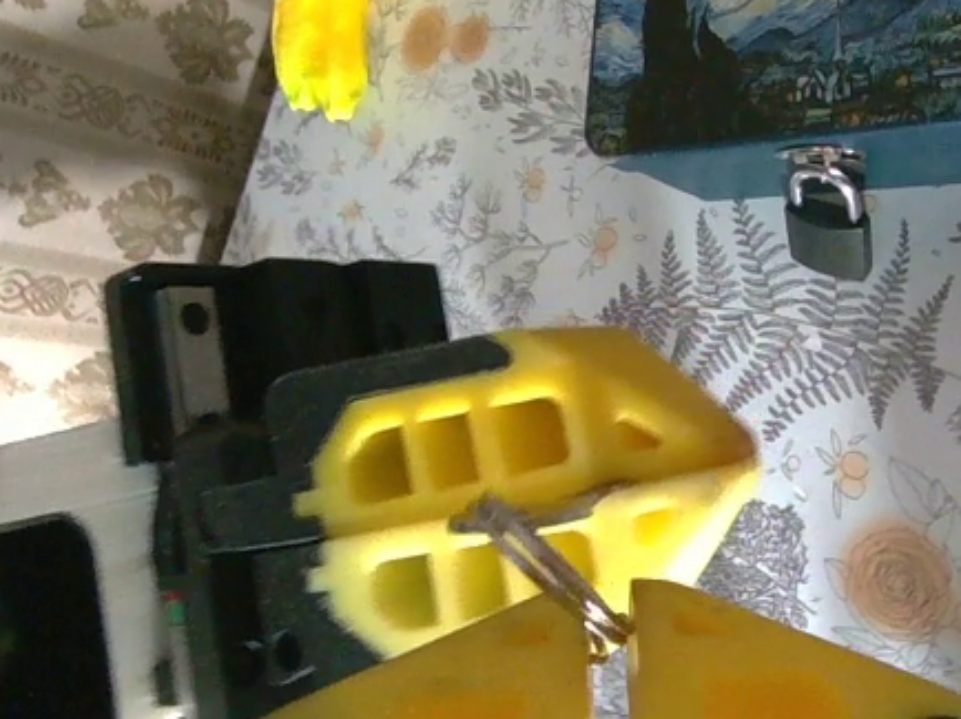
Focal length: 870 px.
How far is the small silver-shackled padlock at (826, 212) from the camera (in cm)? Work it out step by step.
Actual size ≈ 3.0 cm
Opposite edges: (784, 215), (866, 211)
Size in pixels = √((866 - 784)² + (215 - 211)²) = 82 px
Distance from the camera = focal length · actual size / size in pixels = 870 · 3.0 / 82 = 31.8 cm
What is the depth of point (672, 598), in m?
0.084
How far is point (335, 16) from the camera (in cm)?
51.7
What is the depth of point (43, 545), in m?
0.114
